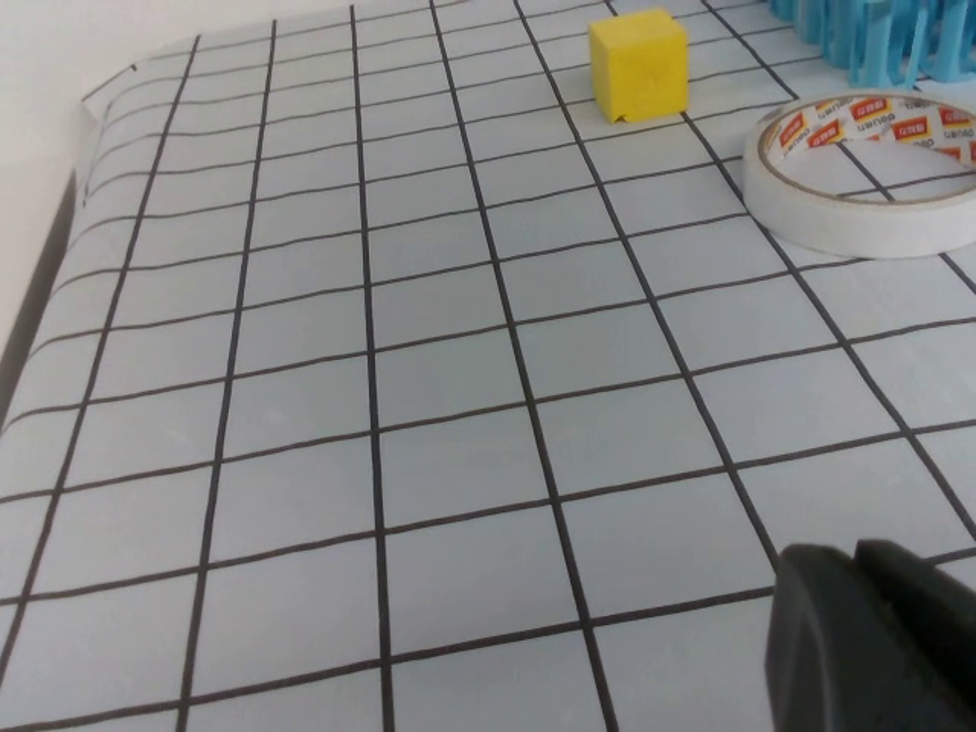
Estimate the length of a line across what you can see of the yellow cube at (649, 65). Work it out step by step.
True span ≈ 4.5 cm
Endpoints: (592, 70), (688, 62)
Span in the image = sqrt((688 - 592)^2 + (70 - 62)^2) = 96 px
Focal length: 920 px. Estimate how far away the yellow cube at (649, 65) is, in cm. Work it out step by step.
Distance from the camera = focal length * true span / span in the image = 920 * 4.5 / 96 = 43.1 cm
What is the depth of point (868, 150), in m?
0.387
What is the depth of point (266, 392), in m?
0.315
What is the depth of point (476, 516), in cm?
26.0
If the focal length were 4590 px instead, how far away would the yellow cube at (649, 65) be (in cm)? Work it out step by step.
Distance from the camera = focal length * true span / span in the image = 4590 * 4.5 / 96 = 215.2 cm
